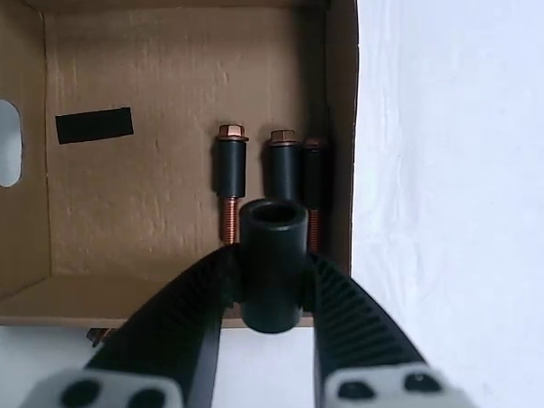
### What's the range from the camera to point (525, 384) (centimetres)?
Approximately 25.0 cm.

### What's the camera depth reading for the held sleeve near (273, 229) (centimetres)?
Approximately 11.6 cm.

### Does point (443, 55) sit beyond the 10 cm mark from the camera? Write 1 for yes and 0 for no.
1

